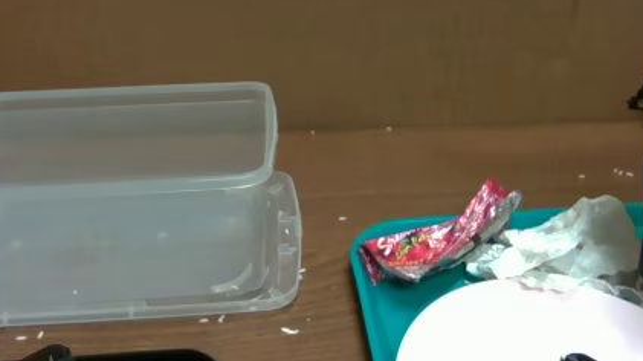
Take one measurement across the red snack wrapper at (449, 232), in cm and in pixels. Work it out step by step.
Real size: about 13.4 cm
Edges: (368, 275), (519, 197)
Size in the image = sqrt((519 - 368)^2 + (275 - 197)^2) = 170 px
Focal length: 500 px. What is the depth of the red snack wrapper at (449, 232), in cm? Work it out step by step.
Depth = focal length * real size / size in the image = 500 * 13.4 / 170 = 39.4 cm
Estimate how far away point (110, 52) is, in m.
0.559
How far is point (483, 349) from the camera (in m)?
0.300
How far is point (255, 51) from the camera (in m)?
0.567
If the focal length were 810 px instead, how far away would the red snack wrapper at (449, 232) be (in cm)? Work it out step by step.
Depth = focal length * real size / size in the image = 810 * 13.4 / 170 = 63.8 cm
